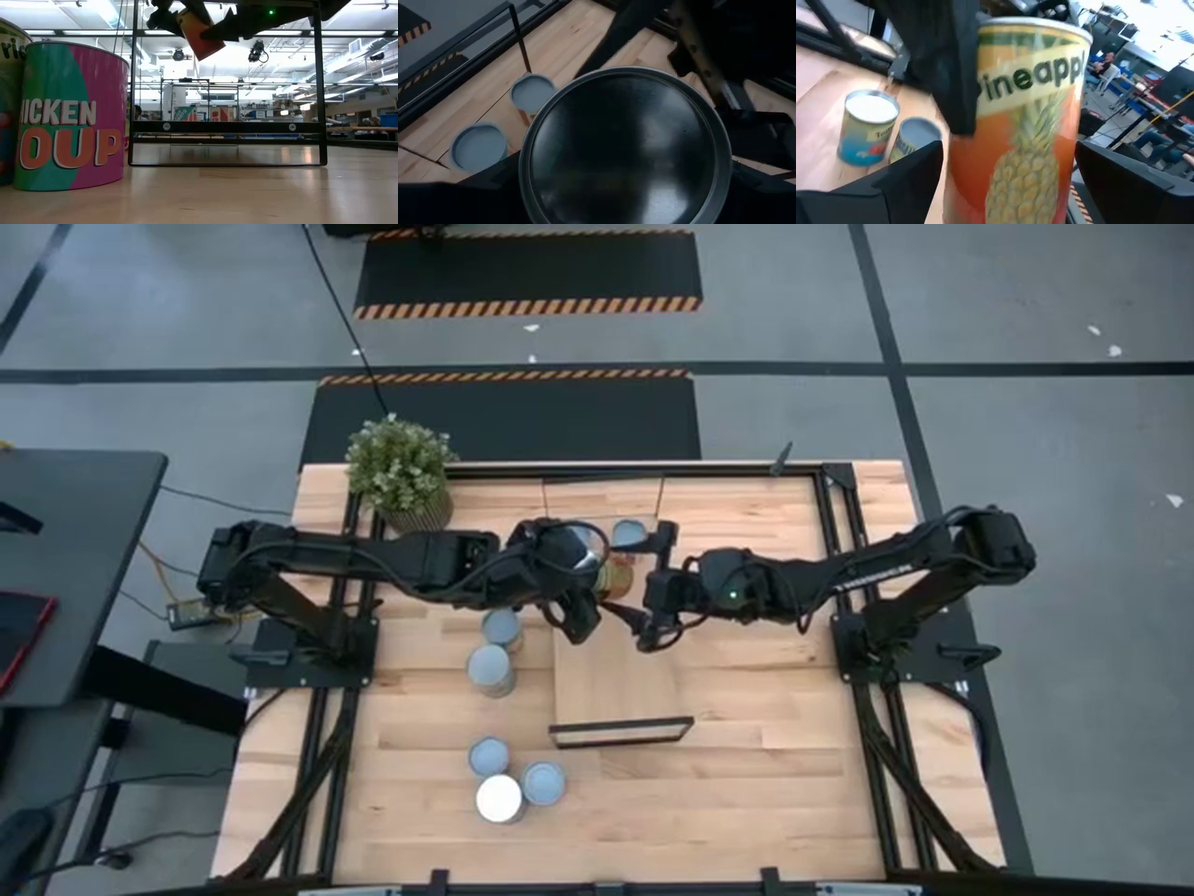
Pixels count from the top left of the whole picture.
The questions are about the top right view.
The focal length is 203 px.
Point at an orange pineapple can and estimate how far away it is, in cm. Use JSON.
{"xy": [1026, 124], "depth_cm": 7.8}
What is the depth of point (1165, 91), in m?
2.23
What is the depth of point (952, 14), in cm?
7.0
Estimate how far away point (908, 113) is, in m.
0.44
